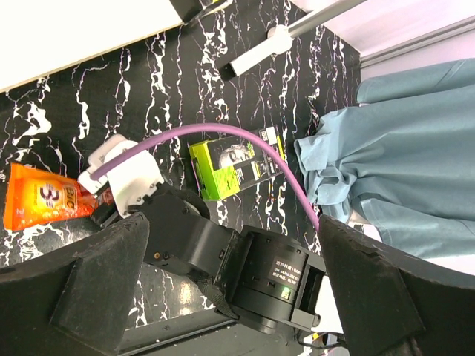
how much further forward from the gripper tips to the lime-green pack
Use centimetres. Use a full sentence.

The lime-green pack lies ahead of the gripper tips, along the gripper axis, by 26.2 centimeters.

In the direction the gripper is pointing, how far off is the orange razor packet? Use centimetres. Use a full sentence.

The approach depth from the fingertips to the orange razor packet is about 11.8 centimeters.

distance left right from fingers to the orange razor packet? Use centimetres. Use a full sentence.

The off-center distance of the orange razor packet from the gripper centerline is 22.8 centimeters to the left.

